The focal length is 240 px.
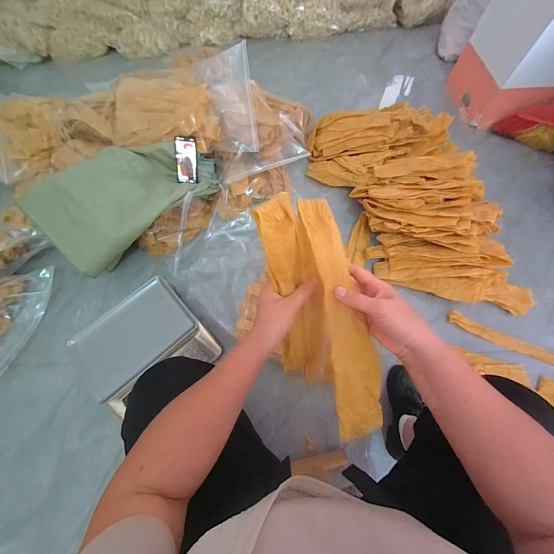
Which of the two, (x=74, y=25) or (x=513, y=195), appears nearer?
(x=513, y=195)

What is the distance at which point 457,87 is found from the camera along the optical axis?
123.8cm

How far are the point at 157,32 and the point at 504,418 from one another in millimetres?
2353

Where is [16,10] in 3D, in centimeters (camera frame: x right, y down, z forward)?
(-161.8, -165.6, 146.8)

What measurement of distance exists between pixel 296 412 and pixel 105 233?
85.9 cm

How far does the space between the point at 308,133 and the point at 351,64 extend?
2.635 feet

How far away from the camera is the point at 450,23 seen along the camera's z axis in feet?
4.54

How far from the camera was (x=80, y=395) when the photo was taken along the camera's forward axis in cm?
75.1

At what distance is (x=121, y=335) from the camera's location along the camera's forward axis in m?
0.74

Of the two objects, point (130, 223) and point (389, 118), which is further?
point (389, 118)

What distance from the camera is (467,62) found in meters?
1.17

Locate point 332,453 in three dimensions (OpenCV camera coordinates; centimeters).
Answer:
(16.1, 50.7, 68.1)

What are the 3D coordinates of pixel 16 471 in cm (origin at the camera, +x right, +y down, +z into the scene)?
(-78.7, 58.6, 71.3)

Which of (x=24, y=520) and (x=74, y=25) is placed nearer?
(x=24, y=520)

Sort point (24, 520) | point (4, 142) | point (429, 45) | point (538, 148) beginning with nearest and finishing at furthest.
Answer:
point (24, 520), point (4, 142), point (538, 148), point (429, 45)

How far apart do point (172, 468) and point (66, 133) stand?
1365 mm

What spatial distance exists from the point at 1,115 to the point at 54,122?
21.4 cm

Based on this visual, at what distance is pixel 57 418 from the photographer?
0.77 metres

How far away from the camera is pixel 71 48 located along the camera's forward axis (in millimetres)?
1516

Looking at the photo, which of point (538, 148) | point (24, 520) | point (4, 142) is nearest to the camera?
point (24, 520)

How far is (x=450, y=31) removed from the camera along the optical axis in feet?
4.54

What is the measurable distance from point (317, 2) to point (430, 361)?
211.3cm

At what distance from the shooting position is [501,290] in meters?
0.82
